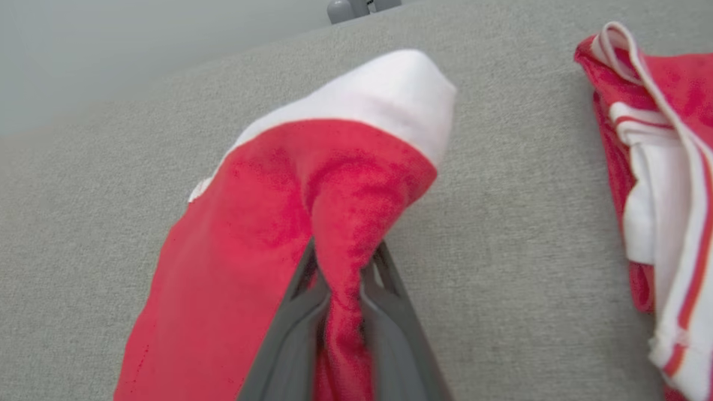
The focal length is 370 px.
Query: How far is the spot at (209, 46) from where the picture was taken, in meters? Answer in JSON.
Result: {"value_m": 0.599}
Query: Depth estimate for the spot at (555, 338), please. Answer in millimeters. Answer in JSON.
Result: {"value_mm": 150}
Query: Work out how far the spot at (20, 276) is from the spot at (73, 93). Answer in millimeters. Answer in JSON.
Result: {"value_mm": 591}
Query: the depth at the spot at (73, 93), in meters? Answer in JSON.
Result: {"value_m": 0.683}
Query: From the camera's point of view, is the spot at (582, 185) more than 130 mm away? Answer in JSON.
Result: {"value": true}
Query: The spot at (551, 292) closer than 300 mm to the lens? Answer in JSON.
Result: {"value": true}
